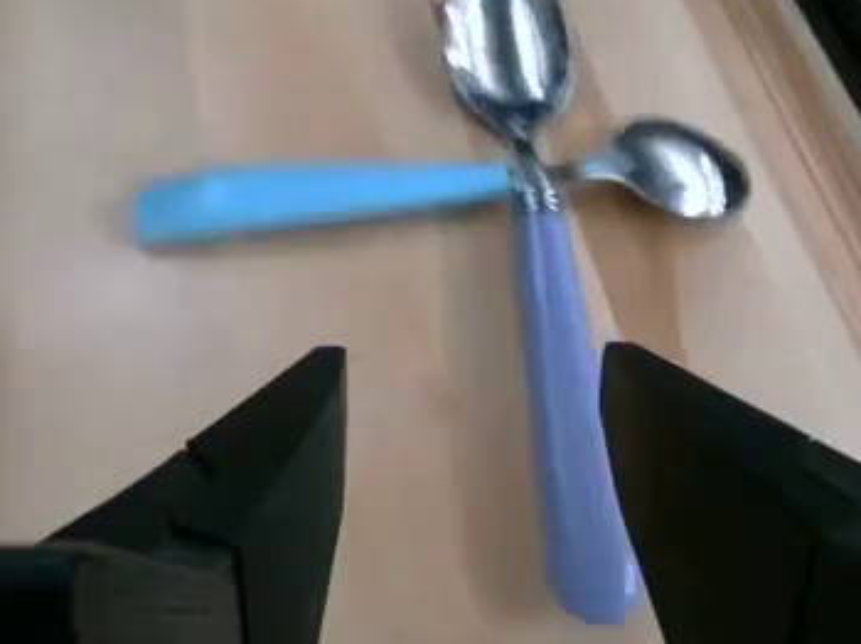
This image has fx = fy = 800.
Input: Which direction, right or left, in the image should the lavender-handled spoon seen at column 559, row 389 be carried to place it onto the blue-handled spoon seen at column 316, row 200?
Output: Left
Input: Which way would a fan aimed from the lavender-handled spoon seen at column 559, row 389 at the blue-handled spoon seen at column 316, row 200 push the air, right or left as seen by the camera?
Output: Left
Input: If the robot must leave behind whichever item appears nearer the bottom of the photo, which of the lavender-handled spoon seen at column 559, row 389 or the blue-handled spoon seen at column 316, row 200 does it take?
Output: The blue-handled spoon
